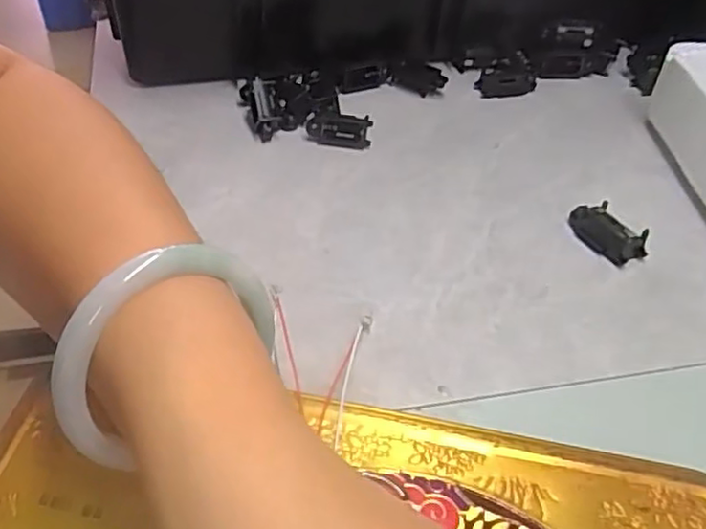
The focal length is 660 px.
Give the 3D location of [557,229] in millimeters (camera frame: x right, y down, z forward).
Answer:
(95, -18, 332)

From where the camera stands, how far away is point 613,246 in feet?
1.039

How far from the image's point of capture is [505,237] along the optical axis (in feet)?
1.066

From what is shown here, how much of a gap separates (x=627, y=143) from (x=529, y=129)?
51 millimetres

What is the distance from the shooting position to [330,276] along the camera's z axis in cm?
29.7

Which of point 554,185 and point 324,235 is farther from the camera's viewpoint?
point 554,185

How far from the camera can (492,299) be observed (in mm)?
296

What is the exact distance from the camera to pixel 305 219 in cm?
32.7

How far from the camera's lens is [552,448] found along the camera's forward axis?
9.10 inches

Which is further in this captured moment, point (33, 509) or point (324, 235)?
point (324, 235)

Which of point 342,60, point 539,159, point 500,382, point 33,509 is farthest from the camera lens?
point 342,60

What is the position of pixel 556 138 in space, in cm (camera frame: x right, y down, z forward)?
(11.3, -7.3, 39.5)

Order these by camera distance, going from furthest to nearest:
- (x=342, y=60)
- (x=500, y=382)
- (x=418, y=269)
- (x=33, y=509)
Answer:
(x=342, y=60), (x=418, y=269), (x=500, y=382), (x=33, y=509)

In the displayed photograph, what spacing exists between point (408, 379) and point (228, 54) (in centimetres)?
24.7

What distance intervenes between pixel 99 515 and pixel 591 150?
1.017 feet

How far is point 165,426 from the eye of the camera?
13.9 centimetres

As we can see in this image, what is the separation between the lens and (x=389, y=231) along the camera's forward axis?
32.2cm

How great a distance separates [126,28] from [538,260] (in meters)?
0.267

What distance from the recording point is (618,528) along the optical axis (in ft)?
0.695

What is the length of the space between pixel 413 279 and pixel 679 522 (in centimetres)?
12.8

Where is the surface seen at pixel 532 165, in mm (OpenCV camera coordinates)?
(94, -54, 369)

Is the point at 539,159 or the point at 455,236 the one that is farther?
the point at 539,159

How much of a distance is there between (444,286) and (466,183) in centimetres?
7.7
